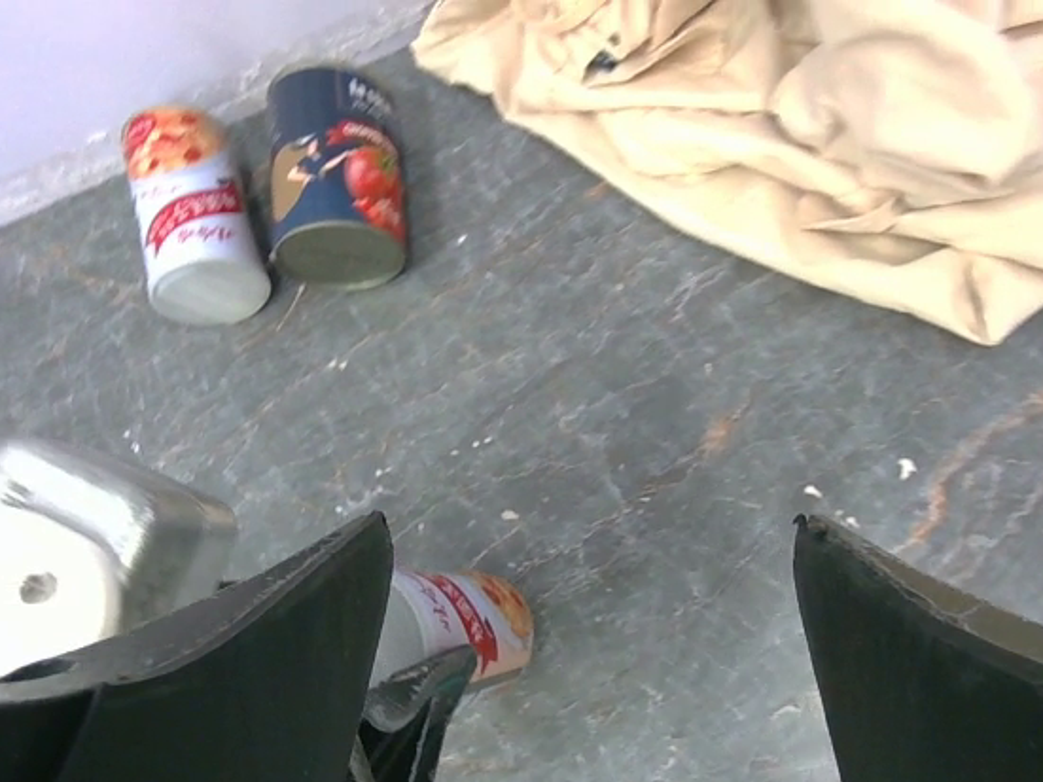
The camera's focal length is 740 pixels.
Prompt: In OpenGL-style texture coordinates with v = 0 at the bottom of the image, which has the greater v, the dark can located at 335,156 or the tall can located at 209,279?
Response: The dark can

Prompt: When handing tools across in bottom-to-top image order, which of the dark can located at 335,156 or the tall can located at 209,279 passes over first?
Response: The tall can

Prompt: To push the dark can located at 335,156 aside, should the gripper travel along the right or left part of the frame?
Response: Left

